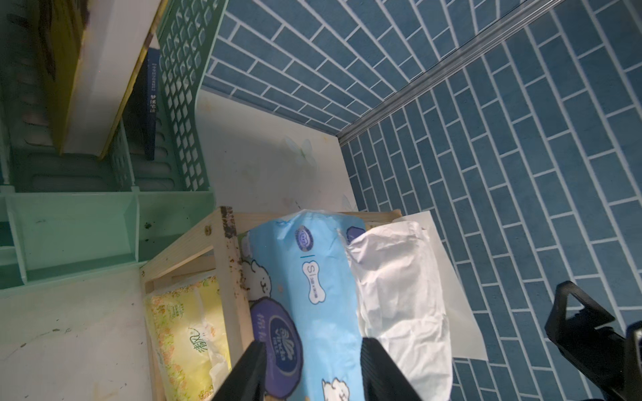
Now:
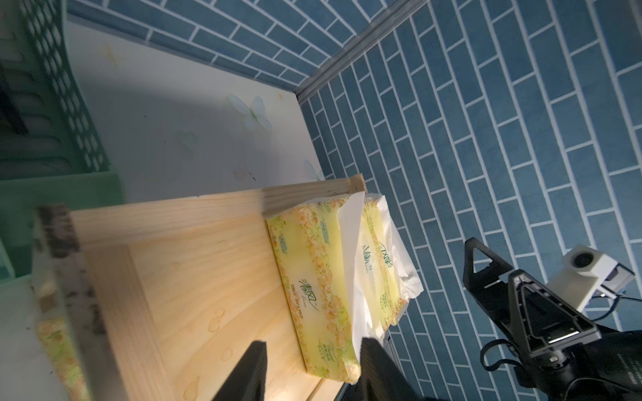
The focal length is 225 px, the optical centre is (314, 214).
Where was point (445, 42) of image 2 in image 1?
[479, 101]
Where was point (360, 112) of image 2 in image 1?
[396, 156]
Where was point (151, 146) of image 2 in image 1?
[227, 174]
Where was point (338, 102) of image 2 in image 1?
[375, 146]
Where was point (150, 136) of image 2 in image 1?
[227, 166]
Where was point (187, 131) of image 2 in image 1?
[252, 164]
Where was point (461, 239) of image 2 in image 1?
[499, 286]
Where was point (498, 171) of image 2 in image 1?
[536, 220]
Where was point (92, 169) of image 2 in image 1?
[190, 188]
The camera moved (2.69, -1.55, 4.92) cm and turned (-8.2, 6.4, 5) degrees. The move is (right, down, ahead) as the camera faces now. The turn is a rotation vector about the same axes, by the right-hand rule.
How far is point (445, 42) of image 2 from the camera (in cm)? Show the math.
Same point in image 1: (479, 101)
Lens distortion: small, but non-square pixels can throw off triangulation
Estimated depth: about 51.2 cm
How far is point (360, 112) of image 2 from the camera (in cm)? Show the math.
Same point in image 1: (396, 156)
Lens distortion: small, but non-square pixels can throw off triangulation
Estimated depth: about 64.1 cm
